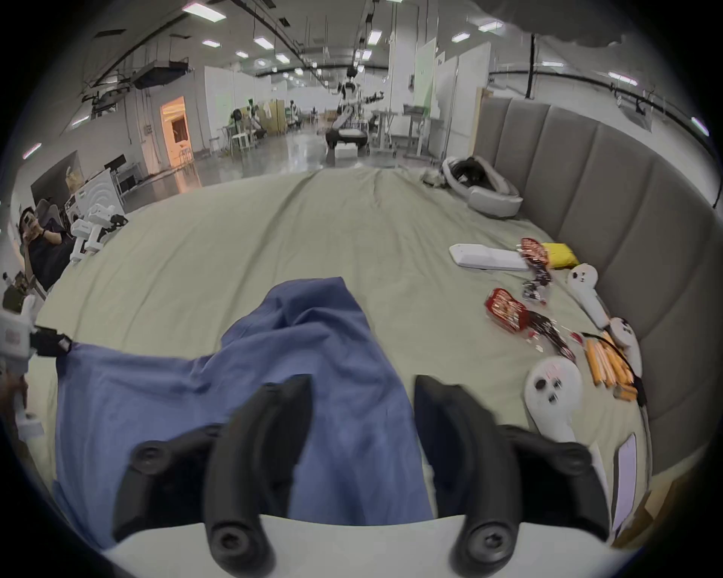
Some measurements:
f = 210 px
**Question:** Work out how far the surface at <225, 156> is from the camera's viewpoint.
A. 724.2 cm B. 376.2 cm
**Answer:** B

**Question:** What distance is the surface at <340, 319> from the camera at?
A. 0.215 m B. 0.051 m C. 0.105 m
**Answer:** A

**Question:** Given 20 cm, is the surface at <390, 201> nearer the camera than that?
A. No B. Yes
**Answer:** A

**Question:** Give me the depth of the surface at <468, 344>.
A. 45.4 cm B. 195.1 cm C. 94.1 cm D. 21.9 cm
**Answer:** D

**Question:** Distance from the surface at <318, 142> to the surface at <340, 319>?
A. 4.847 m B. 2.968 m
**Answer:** A

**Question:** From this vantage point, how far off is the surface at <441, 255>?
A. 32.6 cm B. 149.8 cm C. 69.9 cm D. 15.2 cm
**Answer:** A

